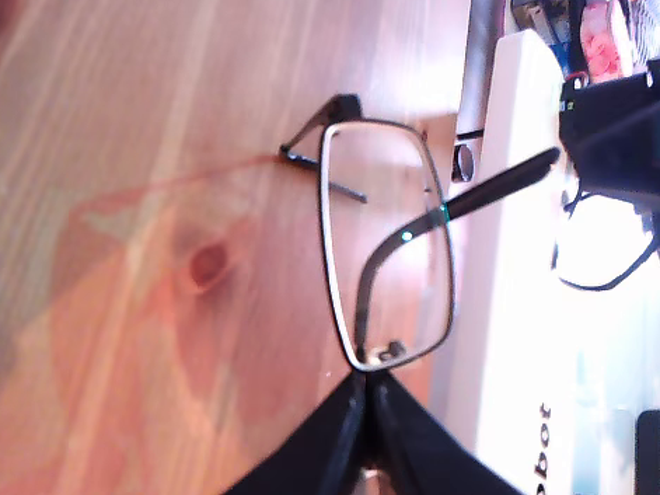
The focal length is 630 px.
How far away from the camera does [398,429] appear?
10.2 centimetres

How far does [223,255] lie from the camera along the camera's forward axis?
0.203 m

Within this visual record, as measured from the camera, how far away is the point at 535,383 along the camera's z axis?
1.265 ft

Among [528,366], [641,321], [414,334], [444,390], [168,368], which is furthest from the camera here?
[641,321]

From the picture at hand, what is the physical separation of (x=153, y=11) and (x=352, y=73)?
10.6 centimetres

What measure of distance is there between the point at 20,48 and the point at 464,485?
0.464ft

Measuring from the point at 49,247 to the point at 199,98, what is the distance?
70mm

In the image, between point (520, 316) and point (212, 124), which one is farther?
point (520, 316)

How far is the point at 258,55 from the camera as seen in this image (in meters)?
0.226

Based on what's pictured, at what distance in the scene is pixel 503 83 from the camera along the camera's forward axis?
432 mm

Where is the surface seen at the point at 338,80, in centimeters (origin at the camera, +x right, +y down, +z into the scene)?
(0.4, -7.0, 26.6)

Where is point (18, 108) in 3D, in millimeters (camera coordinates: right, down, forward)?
(-74, -33, 154)

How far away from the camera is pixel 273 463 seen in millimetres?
93

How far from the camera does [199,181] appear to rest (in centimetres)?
19.8

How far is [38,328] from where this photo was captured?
0.502ft

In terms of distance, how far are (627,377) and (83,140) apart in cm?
54.9

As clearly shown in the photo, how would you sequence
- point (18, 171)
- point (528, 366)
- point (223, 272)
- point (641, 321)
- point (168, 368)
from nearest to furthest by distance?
point (18, 171) → point (168, 368) → point (223, 272) → point (528, 366) → point (641, 321)

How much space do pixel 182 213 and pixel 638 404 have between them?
54.9 cm

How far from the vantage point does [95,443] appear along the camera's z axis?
16.2 centimetres

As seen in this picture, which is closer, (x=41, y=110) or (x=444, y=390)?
(x=41, y=110)

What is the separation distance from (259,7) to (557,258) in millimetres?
303

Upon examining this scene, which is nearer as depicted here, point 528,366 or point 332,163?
point 332,163

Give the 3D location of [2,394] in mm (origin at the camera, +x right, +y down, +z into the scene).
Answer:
(-74, 33, 145)
